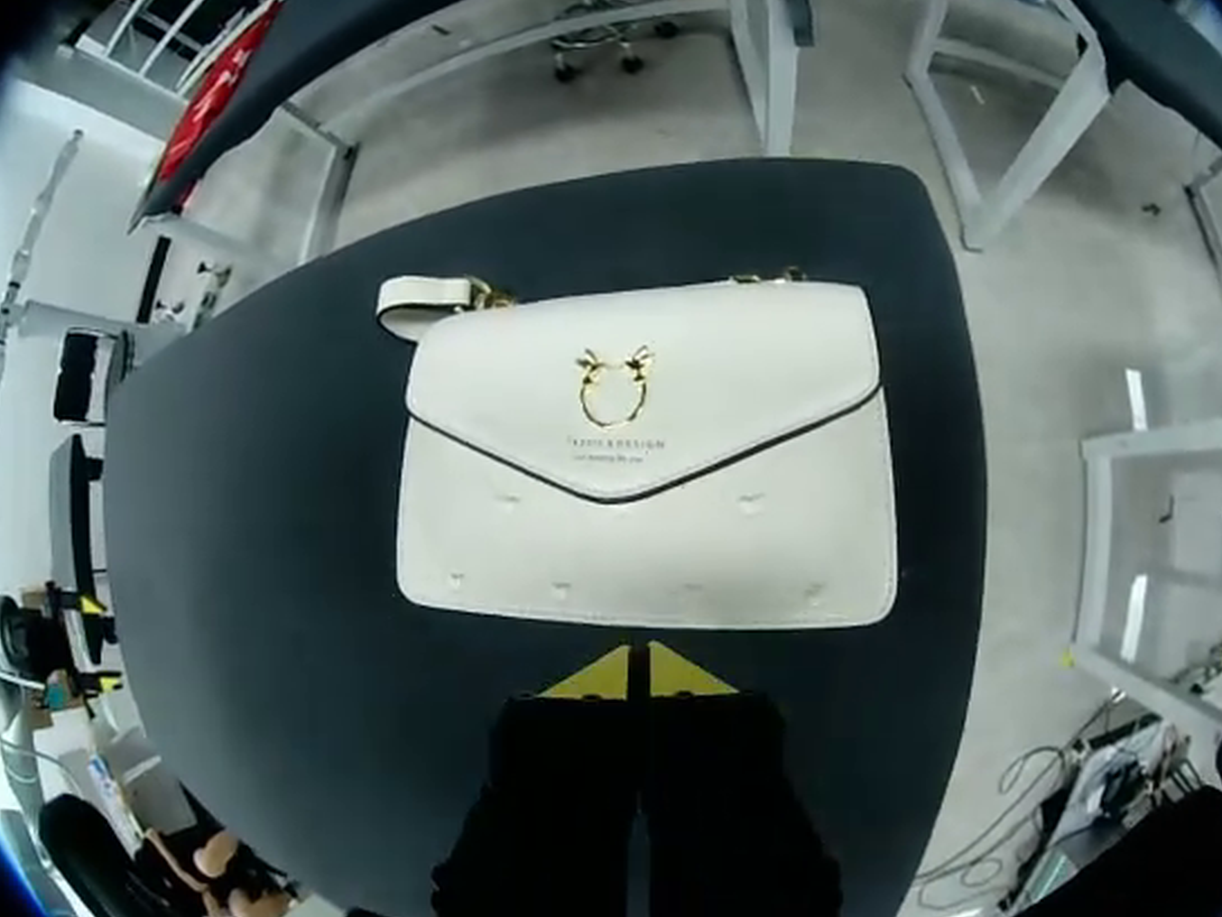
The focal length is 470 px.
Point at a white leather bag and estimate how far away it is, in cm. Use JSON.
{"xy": [646, 474], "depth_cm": 15.7}
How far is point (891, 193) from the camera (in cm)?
20.4
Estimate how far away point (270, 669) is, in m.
0.288
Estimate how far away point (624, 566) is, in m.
0.164
